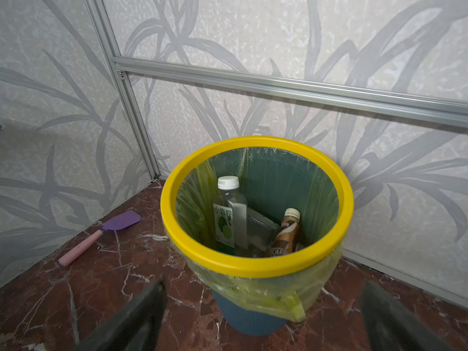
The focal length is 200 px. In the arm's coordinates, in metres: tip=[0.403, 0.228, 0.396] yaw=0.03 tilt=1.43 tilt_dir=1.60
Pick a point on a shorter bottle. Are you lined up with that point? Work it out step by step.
Shorter bottle: pixel (285, 234)
Where the gripper would land if it went straight down: below the picture
Error right in the picture ~ 0.054 m
Error up in the picture ~ 0.209 m
Picture right, in the arm's axes = (cos(yaw), sin(yaw)) = (cos(0.03), sin(0.03)) = (1.000, 0.030)
Picture up, in the arm's axes = (-sin(yaw), cos(yaw)) = (-0.030, 1.000)
Move = error right * picture right + error up * picture up = 0.054 * (1.000, 0.030) + 0.209 * (-0.030, 1.000) = (0.048, 0.211) m
New position = tip + move = (0.403, 0.228) + (0.048, 0.211) = (0.451, 0.439) m
Length of the move = sqrt(0.048**2 + 0.211**2) = 0.216 m
Lined up (within 0.02 m)? 0.216 >= 0.02, so no
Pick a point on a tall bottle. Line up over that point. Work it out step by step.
Tall bottle: pixel (228, 212)
Where the gripper would land if it went straight down: below the picture
Error right in the picture ~ -0.054 m
Error up in the picture ~ 0.221 m
Picture right, in the arm's axes = (cos(yaw), sin(yaw)) = (cos(0.03), sin(0.03)) = (1.000, 0.030)
Picture up, in the arm's axes = (-sin(yaw), cos(yaw)) = (-0.030, 1.000)
Move = error right * picture right + error up * picture up = -0.054 * (1.000, 0.030) + 0.221 * (-0.030, 1.000) = (-0.061, 0.219) m
New position = tip + move = (0.403, 0.228) + (-0.061, 0.219) = (0.342, 0.447) m
Length of the move = sqrt((-0.061)**2 + 0.219**2) = 0.227 m
Lined up already (within 0.02 m)? 0.227 >= 0.02, so no
